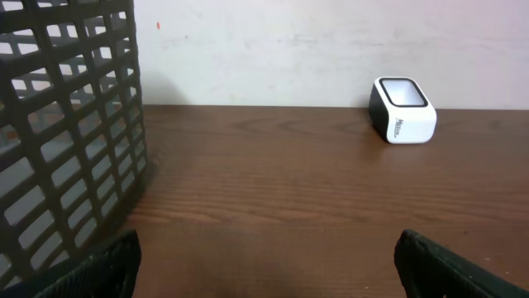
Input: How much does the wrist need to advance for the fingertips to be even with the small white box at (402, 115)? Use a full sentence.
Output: The along-axis distance from the fingertips to the small white box at (402, 115) works out to 369 mm.
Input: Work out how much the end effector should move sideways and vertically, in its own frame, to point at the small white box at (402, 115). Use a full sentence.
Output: In the gripper's frame, pointing the fingers straight at the small white box at (402, 115) calls for a shift of 234 mm right and 78 mm down.
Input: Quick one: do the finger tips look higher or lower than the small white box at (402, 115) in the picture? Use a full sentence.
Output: The finger tips are lower in the picture.
